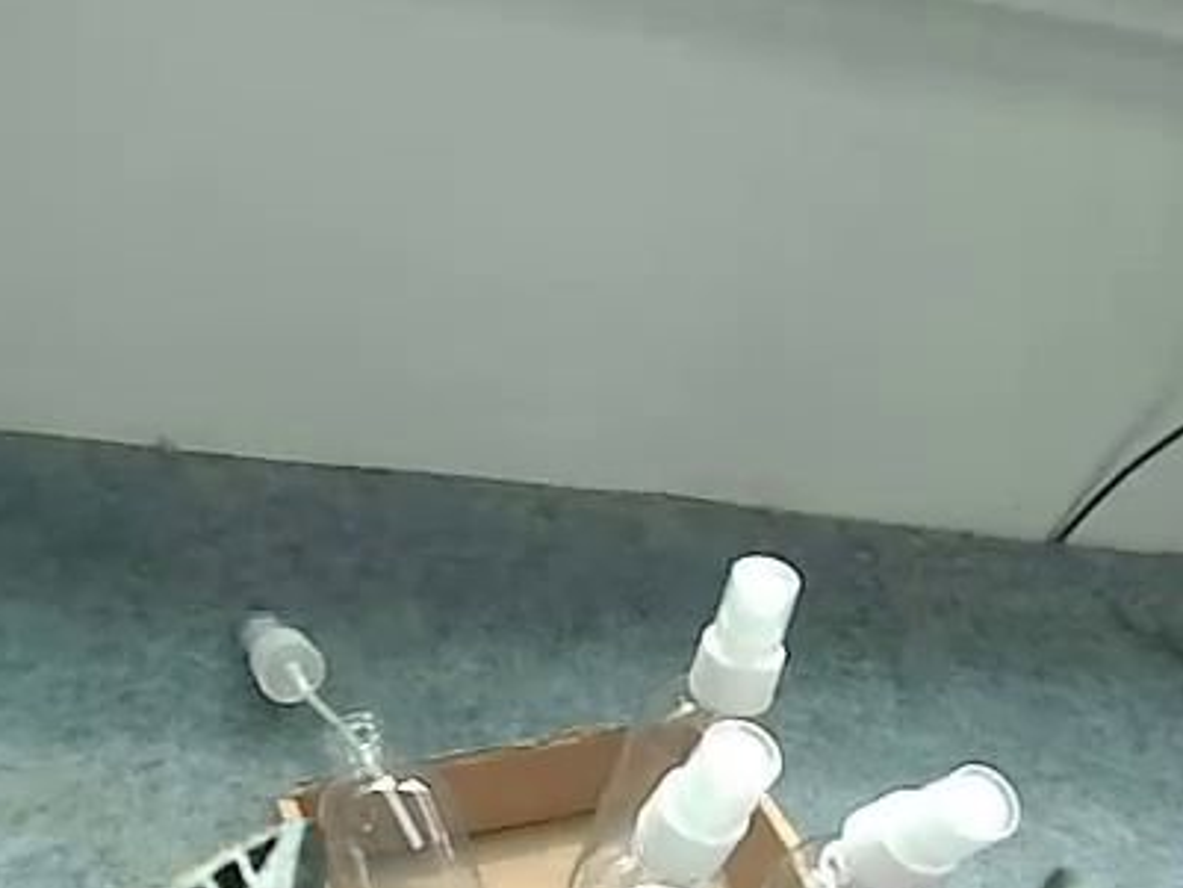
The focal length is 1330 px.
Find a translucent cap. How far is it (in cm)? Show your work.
Position in the image: (284, 662)
Opposite edges: (246, 625), (312, 692)
Size in the image = sqrt((312 - 246)^2 + (692 - 625)^2) = 94 px
Actual size: about 3.3 cm
Distance = focal length * actual size / size in the image = 1330 * 3.3 / 94 = 46.7 cm
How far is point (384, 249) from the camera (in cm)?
51.0
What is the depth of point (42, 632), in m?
0.464
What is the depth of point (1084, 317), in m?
0.558
